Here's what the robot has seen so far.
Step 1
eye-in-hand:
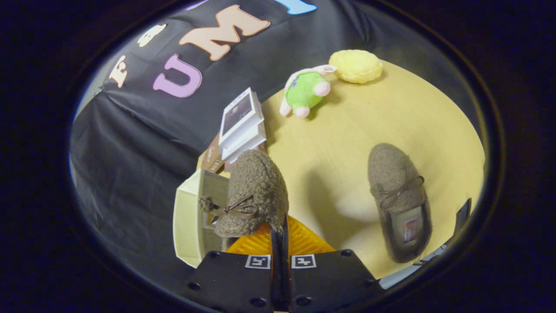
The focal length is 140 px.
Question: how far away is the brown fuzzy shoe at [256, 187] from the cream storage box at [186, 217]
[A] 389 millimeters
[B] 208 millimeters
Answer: A

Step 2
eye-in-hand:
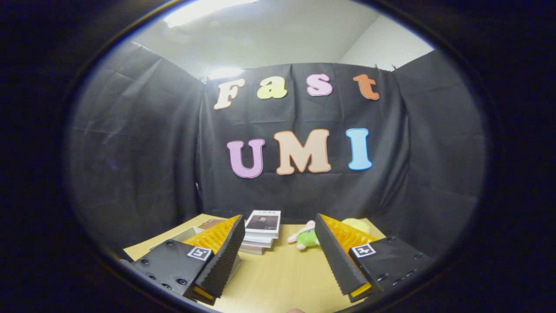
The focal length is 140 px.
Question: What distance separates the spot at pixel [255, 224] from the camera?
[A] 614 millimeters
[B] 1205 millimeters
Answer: A

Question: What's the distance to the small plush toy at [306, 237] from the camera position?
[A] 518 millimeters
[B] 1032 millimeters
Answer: A

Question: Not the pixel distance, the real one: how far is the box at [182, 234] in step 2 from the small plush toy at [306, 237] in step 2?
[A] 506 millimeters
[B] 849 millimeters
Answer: A

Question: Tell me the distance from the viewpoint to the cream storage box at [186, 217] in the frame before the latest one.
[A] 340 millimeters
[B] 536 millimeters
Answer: A

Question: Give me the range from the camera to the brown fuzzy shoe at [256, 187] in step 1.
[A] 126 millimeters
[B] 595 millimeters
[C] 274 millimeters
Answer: A

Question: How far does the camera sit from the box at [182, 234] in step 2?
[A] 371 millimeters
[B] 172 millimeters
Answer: A

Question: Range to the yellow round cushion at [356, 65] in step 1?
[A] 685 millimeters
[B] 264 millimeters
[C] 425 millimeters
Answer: B

